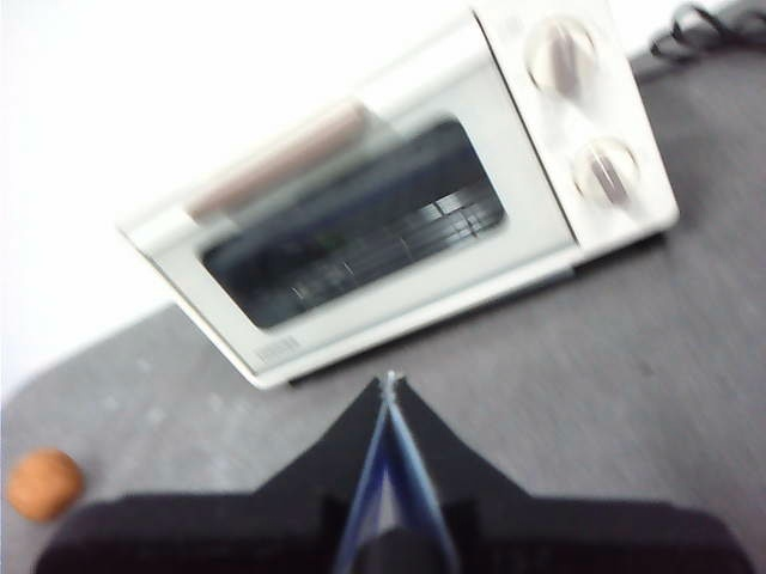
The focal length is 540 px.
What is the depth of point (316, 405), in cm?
45.3
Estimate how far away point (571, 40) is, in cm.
30.0
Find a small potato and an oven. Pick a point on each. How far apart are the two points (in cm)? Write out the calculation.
Small potato: at (43, 483), depth: about 52.0 cm
Oven: at (395, 203), depth: about 37.8 cm
Gap across the image: about 41.9 cm
Depth gap = 52.0 - 37.8 = 14.2 cm
Distance = sqrt(gap across the image^2 + depth gap^2) = sqrt(41.9^2 + 14.2^2) = 44.2 cm
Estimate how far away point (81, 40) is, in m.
0.73
